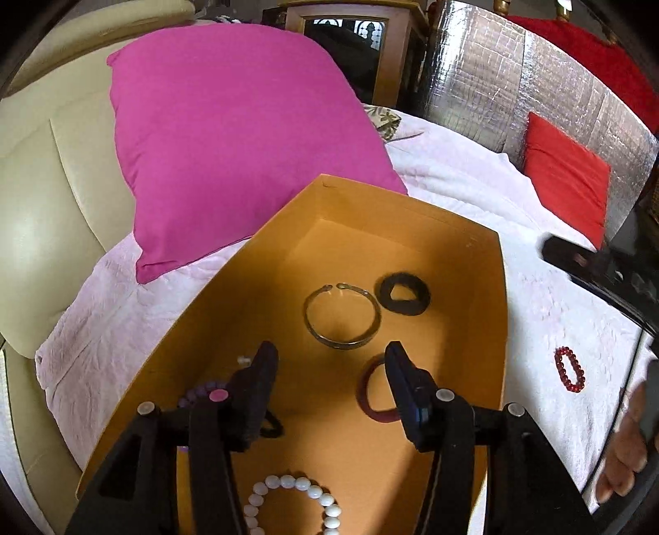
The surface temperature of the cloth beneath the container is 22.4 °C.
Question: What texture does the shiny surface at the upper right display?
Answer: It displays a crinkled texture with a grid of lines.

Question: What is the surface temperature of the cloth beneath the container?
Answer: The surface temperature of the cloth is 22.4 °C.

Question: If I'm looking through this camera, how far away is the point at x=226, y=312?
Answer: ~7.0 inches

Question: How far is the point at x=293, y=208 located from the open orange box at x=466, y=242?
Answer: ~7.0 inches

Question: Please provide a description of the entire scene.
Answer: An open orange box containing several bracelets and ring-shaped bands rests on a white cloth, with black gripper fingers reaching over it. A magenta pillow lies behind the box against cream upholstery, and a red cushion leans against a shiny silver surface on the right. A dark red beaded bracelet lies on the cloth outside the box, and part of a person's hand is visible at the right edge.

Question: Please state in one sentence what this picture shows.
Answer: The picture shows black gripper fingers over an open orange box of bracelets and bands, set on a white cloth with colorful cushions nearby.

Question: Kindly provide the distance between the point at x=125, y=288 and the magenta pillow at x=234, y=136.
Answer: ~7.7 inches

